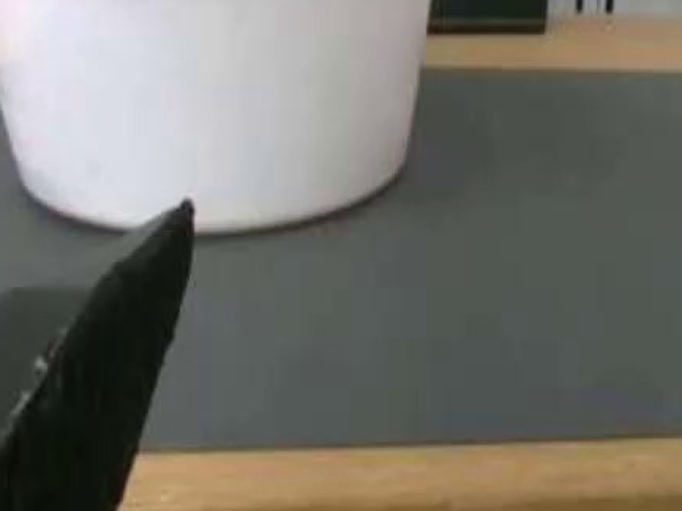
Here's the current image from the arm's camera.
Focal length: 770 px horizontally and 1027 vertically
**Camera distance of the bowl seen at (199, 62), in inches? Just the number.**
11.8

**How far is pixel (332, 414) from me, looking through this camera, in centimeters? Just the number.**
23.9

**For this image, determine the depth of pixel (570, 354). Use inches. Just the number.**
10.2

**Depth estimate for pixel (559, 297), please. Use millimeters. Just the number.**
291

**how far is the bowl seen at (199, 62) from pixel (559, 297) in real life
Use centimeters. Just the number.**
15.4

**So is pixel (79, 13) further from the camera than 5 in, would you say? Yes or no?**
yes

